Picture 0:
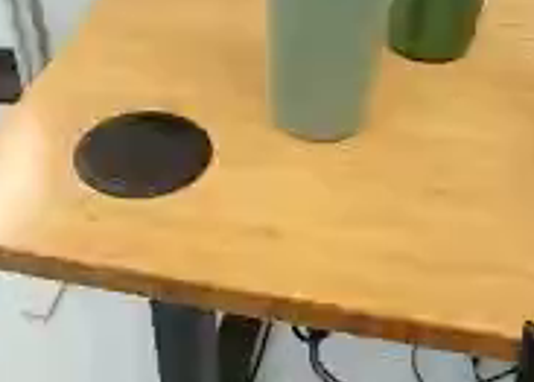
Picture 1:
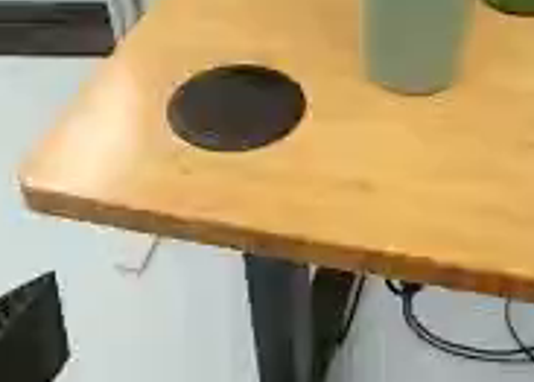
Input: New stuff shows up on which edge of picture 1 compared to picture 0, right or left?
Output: Left
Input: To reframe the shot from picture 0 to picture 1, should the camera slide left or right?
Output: Left
